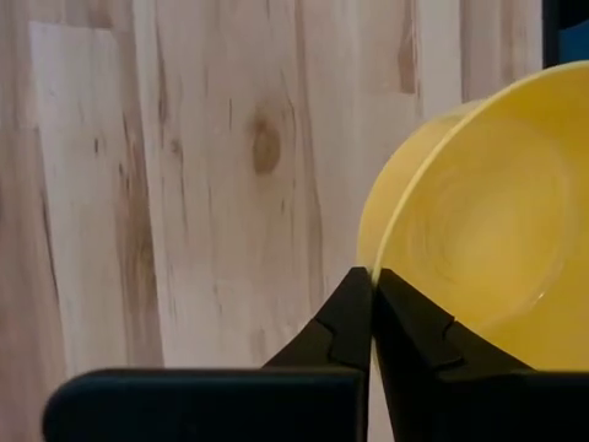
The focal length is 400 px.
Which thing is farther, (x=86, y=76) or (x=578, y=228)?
(x=86, y=76)

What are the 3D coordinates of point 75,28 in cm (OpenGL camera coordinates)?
(-10.6, 9.4, -20.7)

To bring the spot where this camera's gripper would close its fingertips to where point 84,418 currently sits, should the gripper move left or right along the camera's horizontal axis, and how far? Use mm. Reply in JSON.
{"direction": "left", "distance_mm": 41}

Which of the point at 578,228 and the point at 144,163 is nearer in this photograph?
the point at 578,228

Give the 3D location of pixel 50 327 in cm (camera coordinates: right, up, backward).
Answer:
(-11.9, -5.2, -20.7)

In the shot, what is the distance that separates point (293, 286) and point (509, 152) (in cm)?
15.4

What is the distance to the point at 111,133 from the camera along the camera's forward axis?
0.21 m

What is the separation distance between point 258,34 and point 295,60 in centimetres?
2.6

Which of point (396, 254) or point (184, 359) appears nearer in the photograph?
point (396, 254)

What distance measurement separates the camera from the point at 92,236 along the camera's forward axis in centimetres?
21.2

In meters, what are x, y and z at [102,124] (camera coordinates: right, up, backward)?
(-0.096, 0.049, -0.212)

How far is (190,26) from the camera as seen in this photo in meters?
0.23

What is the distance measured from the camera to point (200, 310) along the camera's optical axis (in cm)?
23.1

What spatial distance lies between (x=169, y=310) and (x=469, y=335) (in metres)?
0.19

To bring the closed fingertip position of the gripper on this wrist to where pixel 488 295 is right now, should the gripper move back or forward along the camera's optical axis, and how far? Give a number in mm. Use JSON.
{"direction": "forward", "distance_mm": 42}

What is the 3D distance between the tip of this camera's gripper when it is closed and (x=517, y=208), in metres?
0.08

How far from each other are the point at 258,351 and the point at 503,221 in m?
0.16

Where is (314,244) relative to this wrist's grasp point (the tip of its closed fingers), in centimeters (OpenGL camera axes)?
(-0.8, 0.5, -14.7)

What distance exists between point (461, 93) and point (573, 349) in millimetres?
214

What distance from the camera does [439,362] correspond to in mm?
58

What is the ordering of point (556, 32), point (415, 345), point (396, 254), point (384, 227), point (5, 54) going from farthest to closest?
point (556, 32) > point (5, 54) > point (396, 254) > point (384, 227) > point (415, 345)

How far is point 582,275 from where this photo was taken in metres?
0.14

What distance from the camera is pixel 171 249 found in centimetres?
22.5

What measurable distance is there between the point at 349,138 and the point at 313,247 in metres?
0.07

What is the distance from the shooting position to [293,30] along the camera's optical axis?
0.24 m

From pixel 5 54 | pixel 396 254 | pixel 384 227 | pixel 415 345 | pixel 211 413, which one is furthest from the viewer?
pixel 5 54

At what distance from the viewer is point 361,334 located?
0.07m
